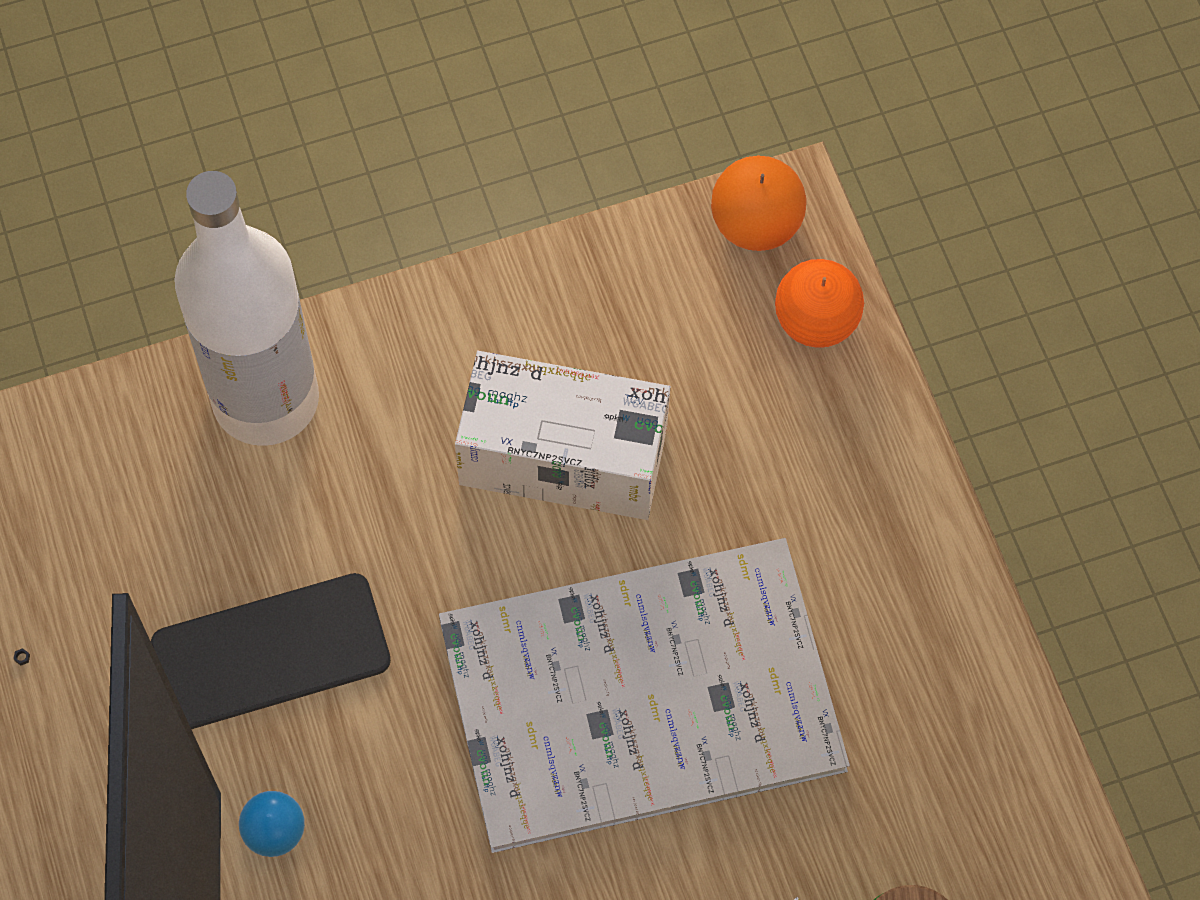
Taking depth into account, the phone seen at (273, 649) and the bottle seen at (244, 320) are 0.24 m apart.
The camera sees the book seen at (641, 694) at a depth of 1.75 m.
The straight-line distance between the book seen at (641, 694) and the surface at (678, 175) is 1.10 m.
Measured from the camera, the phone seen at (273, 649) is 1.77 m away.
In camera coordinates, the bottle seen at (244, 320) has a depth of 1.66 m.
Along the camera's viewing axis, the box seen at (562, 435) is 1.76 m out.
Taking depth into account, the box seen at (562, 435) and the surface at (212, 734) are 0.31 m apart.
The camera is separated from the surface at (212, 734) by 1.75 m.
